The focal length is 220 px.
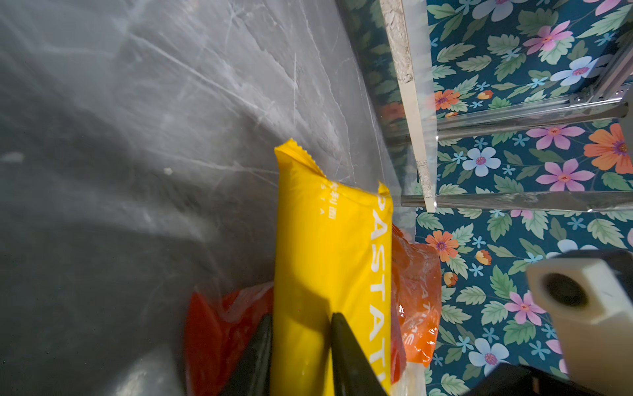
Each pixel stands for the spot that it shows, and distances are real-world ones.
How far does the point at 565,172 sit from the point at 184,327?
88.7 cm

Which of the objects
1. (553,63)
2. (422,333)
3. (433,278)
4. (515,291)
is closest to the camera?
(422,333)

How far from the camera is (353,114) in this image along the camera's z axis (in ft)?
0.886

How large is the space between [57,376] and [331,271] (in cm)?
9.2

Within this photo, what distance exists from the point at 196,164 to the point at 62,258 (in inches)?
2.14

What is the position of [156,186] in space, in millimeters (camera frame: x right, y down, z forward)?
(-61, -5, 90)

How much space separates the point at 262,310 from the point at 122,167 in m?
0.077

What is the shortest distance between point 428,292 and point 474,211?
549mm

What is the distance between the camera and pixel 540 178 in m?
0.605

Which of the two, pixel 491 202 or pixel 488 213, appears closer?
pixel 491 202

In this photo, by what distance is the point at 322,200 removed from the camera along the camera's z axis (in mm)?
91

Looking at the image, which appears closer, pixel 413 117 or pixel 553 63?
pixel 413 117

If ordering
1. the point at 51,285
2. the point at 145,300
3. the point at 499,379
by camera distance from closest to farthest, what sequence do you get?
the point at 51,285
the point at 145,300
the point at 499,379

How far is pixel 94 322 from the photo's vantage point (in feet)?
0.243

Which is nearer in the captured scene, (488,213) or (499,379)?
(499,379)

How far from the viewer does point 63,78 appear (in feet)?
0.225

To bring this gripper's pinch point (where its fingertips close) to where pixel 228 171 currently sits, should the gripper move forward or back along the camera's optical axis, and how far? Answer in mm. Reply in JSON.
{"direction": "forward", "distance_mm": 24}

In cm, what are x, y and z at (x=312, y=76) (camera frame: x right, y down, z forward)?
(0.5, -9.9, 19.1)

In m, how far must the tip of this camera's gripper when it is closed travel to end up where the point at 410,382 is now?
0.443

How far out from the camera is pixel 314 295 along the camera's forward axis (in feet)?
0.275

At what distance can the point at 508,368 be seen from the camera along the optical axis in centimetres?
14.7

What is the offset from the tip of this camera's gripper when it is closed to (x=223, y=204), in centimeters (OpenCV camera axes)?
(-4.3, -4.8, 2.1)

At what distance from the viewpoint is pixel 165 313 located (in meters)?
0.092

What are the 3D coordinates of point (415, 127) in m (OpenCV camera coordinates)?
(0.142, -0.087, 0.287)

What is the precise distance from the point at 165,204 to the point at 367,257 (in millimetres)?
92

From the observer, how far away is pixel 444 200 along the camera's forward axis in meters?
0.465

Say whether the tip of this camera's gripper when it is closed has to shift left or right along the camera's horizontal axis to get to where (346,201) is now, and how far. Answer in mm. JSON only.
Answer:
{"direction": "right", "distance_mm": 18}
